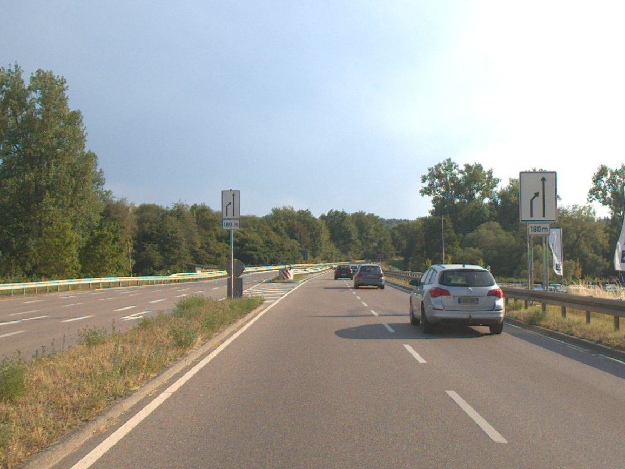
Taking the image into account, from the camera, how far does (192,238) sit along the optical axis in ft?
94.6

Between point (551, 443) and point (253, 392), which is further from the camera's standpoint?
point (253, 392)

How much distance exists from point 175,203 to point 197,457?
2252cm

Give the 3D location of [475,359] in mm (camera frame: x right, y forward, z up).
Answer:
(2602, 13805, -1911)

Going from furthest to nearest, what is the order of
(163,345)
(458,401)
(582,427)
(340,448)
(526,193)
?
1. (526,193)
2. (163,345)
3. (458,401)
4. (582,427)
5. (340,448)

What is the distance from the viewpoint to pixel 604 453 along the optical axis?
276 inches

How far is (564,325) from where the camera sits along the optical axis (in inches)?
749

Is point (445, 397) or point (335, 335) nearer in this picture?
point (445, 397)

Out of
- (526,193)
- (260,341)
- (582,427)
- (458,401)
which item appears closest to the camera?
(582,427)

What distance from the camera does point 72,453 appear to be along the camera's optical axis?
6951 millimetres

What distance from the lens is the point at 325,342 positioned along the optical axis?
55.6ft

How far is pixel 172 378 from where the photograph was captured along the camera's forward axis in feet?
37.5

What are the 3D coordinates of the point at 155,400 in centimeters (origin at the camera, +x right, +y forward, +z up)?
(-172, 963, -173)

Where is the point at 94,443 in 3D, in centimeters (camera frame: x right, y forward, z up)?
(-182, 735, -167)

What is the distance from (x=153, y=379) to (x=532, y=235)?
20262mm

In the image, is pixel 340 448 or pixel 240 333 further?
pixel 240 333

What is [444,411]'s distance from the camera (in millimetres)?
9045

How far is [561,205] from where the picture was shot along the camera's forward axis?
93.0 ft

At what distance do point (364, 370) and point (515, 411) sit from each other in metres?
3.76

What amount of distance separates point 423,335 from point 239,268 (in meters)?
12.5

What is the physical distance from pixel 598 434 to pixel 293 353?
24.7ft

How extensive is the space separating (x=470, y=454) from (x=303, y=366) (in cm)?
605

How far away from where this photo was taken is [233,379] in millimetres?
11609
